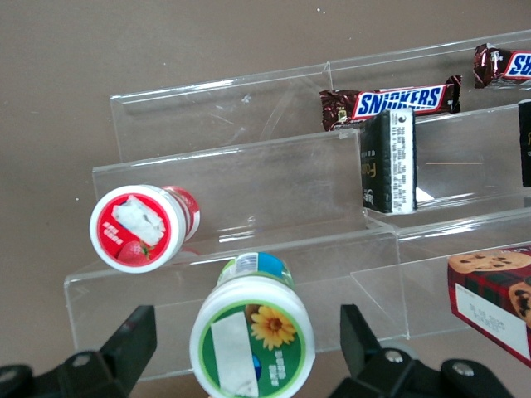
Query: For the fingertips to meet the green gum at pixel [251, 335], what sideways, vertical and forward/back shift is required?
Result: Right 0.2 cm, then down 0.2 cm, then back 2.0 cm.
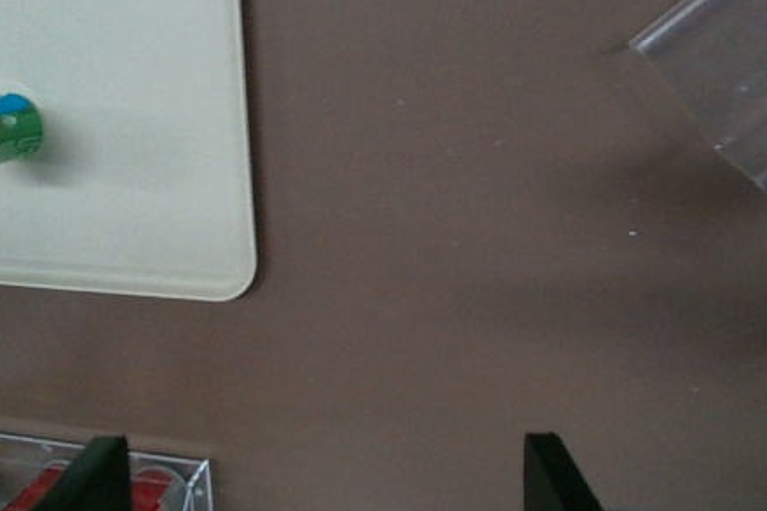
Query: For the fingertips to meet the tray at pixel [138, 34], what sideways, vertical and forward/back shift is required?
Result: Left 15.4 cm, then up 13.3 cm, then forward 32.6 cm.
